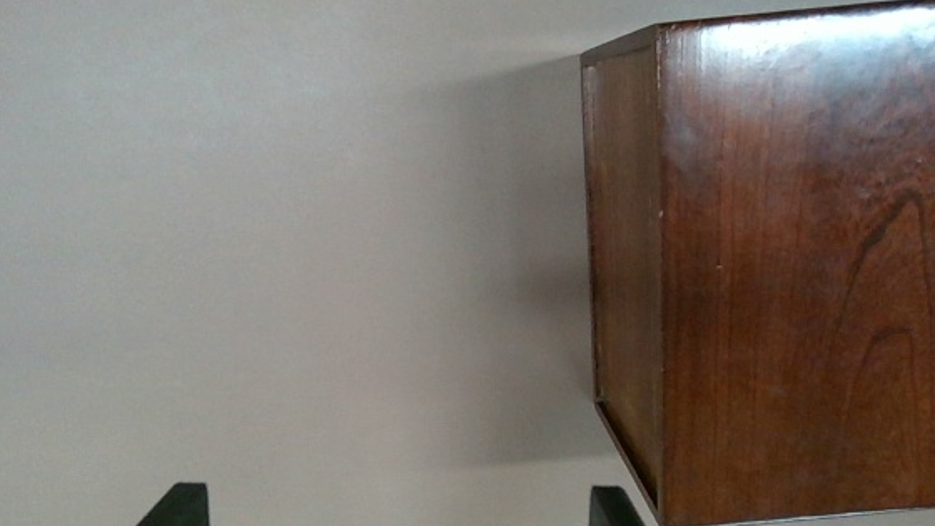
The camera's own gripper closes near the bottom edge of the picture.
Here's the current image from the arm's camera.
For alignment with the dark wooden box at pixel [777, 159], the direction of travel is right.
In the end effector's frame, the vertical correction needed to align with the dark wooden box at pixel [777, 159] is 11.4 cm up.
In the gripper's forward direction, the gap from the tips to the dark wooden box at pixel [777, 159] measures 24.9 cm.
